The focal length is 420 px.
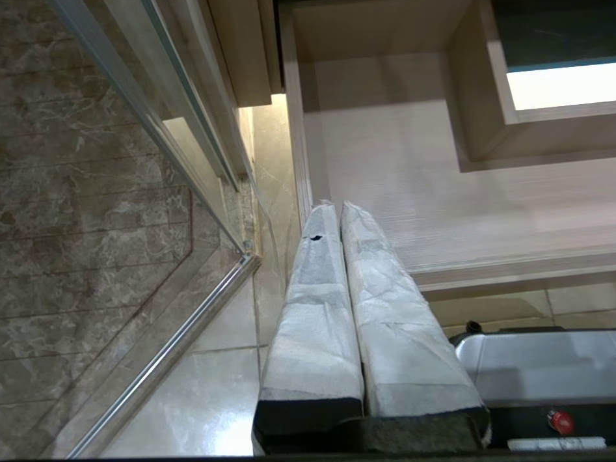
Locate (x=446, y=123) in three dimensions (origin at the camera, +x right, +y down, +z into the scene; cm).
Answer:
(20.8, -16.2, 63.9)

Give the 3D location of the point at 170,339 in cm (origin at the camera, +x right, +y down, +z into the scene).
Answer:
(-25.0, 19.7, 75.7)

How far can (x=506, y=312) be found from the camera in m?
0.814

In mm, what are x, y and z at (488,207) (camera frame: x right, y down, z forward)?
(258, -34, 610)

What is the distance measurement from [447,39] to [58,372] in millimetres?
871

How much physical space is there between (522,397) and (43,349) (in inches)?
31.58

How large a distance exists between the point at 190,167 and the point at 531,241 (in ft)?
1.549

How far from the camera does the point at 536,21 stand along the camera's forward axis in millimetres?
729

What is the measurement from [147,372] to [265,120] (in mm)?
559

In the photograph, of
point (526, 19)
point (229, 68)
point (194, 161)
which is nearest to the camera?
point (194, 161)

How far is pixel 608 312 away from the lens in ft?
2.677

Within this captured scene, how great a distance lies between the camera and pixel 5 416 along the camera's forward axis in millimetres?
742

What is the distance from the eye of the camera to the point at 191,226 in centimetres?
83.6

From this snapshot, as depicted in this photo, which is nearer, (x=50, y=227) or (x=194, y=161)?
(x=194, y=161)

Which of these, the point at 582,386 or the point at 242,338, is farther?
the point at 242,338

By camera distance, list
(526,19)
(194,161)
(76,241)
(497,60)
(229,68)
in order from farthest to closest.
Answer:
1. (76,241)
2. (526,19)
3. (229,68)
4. (497,60)
5. (194,161)

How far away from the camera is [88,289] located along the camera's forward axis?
0.793 metres

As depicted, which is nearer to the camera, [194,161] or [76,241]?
[194,161]

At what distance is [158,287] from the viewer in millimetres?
796

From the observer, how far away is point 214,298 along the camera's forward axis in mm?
779

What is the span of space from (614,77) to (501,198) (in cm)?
31.2

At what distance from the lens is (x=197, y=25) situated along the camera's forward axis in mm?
447

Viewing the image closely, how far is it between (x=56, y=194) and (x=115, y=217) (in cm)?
13.7
